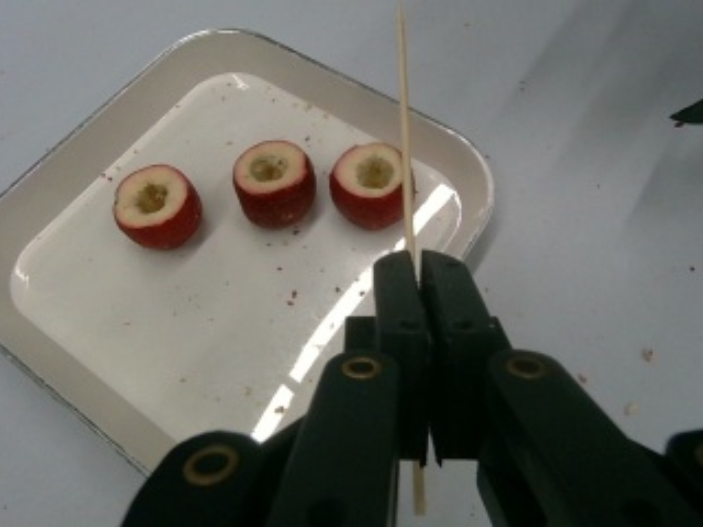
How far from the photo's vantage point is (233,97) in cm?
20.9

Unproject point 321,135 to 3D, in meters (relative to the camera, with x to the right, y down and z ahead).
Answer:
(-0.012, -0.053, 0.198)

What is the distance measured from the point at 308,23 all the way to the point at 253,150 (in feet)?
0.318

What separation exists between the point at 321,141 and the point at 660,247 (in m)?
0.137

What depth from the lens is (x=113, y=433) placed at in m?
0.140

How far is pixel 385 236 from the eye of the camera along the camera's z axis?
17.7 cm

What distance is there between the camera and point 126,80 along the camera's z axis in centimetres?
22.0

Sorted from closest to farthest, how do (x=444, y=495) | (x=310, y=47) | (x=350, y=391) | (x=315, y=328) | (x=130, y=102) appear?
(x=350, y=391) → (x=444, y=495) → (x=315, y=328) → (x=130, y=102) → (x=310, y=47)

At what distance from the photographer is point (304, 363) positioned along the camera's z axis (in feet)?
0.522

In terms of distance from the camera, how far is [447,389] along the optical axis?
7.5cm

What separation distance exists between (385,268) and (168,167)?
0.111 m

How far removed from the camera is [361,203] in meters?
0.162

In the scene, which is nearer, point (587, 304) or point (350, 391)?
point (350, 391)

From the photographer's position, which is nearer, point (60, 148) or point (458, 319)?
point (458, 319)

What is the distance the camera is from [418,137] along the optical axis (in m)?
0.185

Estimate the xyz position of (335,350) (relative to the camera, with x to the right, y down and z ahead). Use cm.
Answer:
(-0.5, 2.9, 16.0)

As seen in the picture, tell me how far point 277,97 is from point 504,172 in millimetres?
102
